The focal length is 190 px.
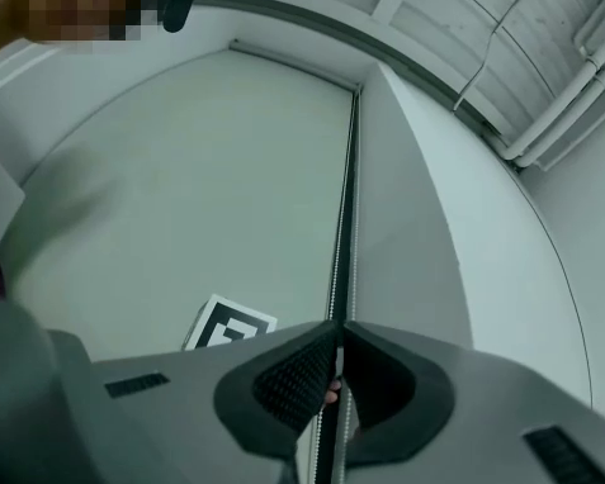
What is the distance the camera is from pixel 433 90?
0.796 metres

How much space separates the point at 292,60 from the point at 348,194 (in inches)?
37.00

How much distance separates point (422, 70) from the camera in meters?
0.735

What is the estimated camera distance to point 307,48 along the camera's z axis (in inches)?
29.03

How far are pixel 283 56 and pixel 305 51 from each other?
0.404 feet

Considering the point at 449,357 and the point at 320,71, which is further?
the point at 320,71

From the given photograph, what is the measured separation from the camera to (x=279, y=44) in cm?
74.1

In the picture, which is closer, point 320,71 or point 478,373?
point 478,373

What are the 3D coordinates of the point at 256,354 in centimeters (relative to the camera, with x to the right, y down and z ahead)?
(-1.9, 4.4, 7.1)

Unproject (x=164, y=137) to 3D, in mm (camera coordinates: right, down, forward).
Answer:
(-362, -251, 404)

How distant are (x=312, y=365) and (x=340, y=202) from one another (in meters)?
0.410

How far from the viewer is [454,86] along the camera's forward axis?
0.721 metres

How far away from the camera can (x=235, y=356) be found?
2.67 inches

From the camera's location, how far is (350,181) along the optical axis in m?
0.494

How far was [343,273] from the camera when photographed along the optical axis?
36.5cm

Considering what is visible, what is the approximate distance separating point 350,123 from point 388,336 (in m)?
0.794

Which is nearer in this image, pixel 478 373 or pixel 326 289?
pixel 478 373

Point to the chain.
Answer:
(357, 214)
